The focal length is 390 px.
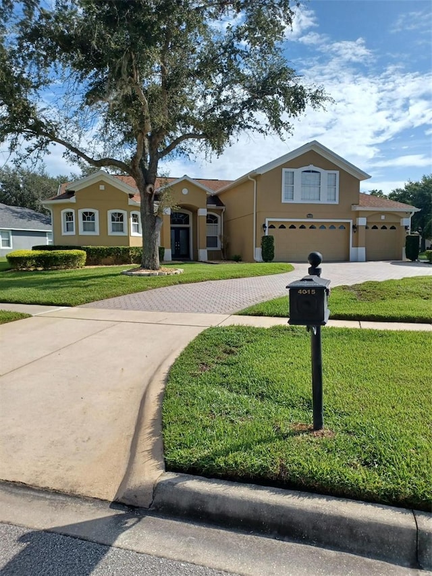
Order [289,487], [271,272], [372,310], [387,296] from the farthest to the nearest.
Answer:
[271,272] > [387,296] > [372,310] > [289,487]

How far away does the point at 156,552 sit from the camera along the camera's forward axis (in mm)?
2322

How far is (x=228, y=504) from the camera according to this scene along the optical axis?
8.53 ft

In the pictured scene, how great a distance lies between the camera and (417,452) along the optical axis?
2.93 m

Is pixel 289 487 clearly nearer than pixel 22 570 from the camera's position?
No

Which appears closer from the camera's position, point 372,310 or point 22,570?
point 22,570

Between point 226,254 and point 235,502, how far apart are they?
2543 cm

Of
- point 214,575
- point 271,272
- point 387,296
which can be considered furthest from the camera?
point 271,272

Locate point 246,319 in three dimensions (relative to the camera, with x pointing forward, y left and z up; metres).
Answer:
(8.11, -0.62, -0.64)

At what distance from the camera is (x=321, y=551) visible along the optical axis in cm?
232

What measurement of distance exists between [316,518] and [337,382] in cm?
207

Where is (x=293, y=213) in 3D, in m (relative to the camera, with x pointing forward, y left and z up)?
(24.05, -4.73, 4.59)

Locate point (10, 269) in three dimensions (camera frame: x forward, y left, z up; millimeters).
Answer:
(19484, 10200, 938)

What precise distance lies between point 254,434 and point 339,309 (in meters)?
5.64

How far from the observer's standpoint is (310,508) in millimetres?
2490

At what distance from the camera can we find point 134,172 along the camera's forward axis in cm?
1548

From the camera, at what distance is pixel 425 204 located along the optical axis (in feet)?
151

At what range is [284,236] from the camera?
2422 centimetres

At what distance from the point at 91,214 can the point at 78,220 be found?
819 millimetres

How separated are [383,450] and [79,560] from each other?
2.20 metres

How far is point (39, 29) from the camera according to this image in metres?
12.3

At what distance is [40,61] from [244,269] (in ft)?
33.9

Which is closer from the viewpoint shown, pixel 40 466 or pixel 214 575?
pixel 214 575
